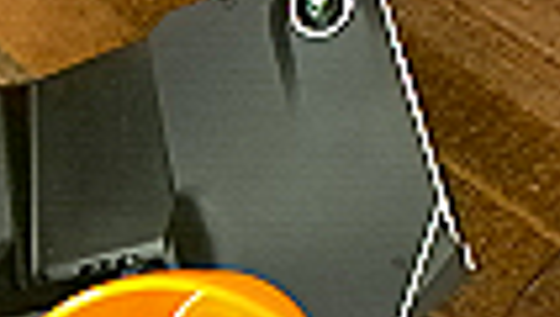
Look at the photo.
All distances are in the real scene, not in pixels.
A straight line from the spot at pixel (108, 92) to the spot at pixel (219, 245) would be 23.0 cm long.
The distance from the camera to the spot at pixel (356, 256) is 39.1 cm.
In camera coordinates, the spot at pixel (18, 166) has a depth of 51.8 cm.
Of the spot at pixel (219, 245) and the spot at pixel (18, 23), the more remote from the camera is the spot at pixel (18, 23).
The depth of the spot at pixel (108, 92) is 52.7 cm.
